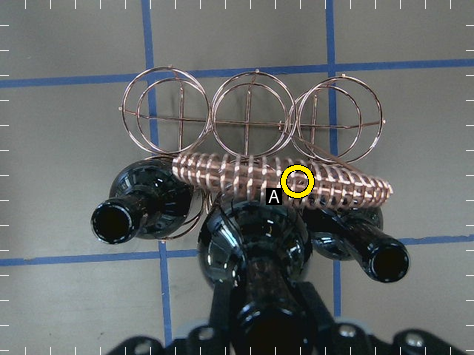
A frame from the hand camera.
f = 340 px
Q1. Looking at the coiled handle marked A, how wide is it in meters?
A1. Around 0.018 m, I'd say.

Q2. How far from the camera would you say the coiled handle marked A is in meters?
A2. The camera is 0.136 m from the coiled handle marked A.

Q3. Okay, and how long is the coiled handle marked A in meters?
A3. Roughly 0.094 m at its longest.

